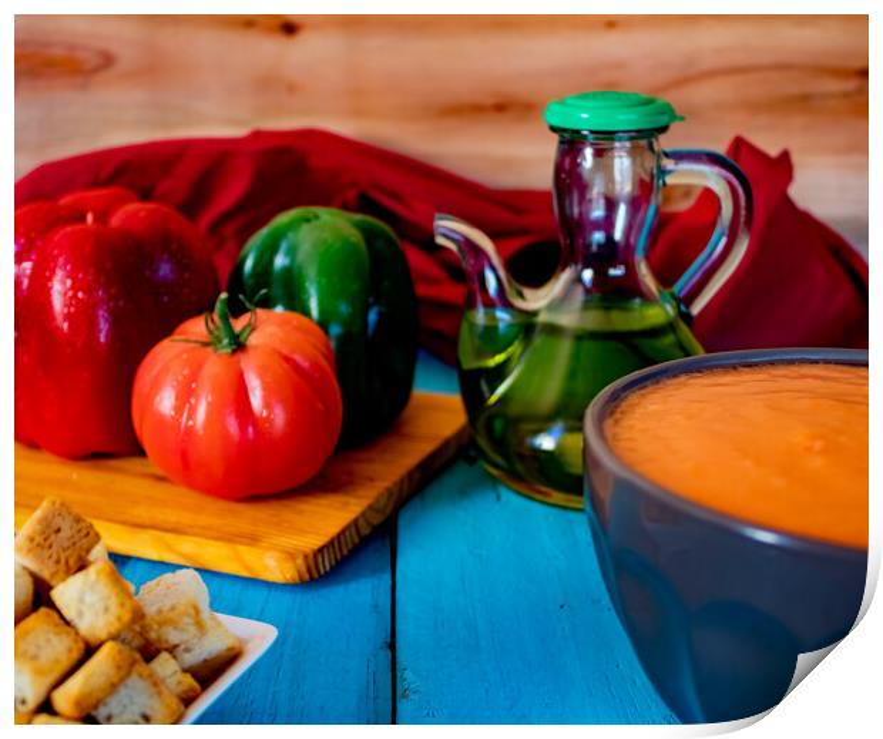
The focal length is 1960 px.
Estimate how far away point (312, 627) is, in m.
0.73
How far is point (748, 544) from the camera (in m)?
0.57
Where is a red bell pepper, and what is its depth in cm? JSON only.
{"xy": [97, 311], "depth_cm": 84.3}
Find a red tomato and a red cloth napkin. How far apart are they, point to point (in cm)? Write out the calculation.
Red tomato: pixel (239, 403), depth: about 79.5 cm
Red cloth napkin: pixel (523, 227), depth: about 108.6 cm
Gap across the image: about 15.8 cm
Depth gap = 108.6 - 79.5 = 29.1 cm
Straight-line distance = sqrt(gap across the image^2 + depth gap^2) = sqrt(15.8^2 + 29.1^2) = 33.1 cm
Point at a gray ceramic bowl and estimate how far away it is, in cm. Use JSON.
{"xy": [712, 571], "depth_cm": 58.6}
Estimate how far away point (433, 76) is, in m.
1.20
